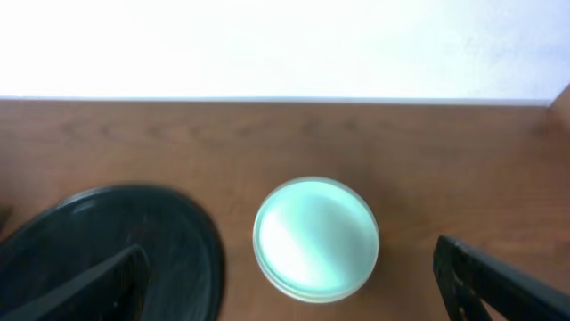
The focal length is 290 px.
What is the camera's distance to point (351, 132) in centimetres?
60.4

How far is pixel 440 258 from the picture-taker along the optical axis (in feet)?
0.300

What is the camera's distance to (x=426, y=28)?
1.734 ft

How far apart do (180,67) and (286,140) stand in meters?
0.272

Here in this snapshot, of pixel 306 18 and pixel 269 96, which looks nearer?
pixel 306 18

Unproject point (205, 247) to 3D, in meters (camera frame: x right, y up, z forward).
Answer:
(-0.119, -0.135, 0.444)

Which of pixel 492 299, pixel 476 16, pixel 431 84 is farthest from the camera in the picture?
pixel 431 84

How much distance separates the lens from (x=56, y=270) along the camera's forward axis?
1.408 ft

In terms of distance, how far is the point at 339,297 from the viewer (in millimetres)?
387

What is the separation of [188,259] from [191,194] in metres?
0.118

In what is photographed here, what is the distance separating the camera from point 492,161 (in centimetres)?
55.1

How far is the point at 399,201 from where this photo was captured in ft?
1.638

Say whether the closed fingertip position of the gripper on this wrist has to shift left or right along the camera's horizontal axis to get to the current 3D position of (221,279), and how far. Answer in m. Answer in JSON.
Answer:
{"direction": "left", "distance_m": 0.089}

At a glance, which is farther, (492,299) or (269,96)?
(269,96)

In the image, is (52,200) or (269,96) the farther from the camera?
(269,96)

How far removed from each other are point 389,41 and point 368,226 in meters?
0.353

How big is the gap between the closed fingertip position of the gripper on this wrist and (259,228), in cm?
36.4

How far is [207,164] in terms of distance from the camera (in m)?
0.555

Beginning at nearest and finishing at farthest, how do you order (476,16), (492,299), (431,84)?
(492,299) < (476,16) < (431,84)

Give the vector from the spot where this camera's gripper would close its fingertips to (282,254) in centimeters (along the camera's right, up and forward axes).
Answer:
(0.1, -10.9, 34.2)

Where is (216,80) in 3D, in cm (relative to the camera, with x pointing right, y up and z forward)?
(-14.3, 17.2, 63.1)

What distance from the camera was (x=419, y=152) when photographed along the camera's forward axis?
56.8cm

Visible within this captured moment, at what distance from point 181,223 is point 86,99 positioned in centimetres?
44.4

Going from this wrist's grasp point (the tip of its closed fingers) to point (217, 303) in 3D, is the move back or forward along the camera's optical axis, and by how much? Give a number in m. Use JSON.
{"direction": "forward", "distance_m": 0.303}

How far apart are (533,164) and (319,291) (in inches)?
18.99

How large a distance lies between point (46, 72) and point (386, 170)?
2.461ft

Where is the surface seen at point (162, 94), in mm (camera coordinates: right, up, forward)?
(-278, 149, 667)
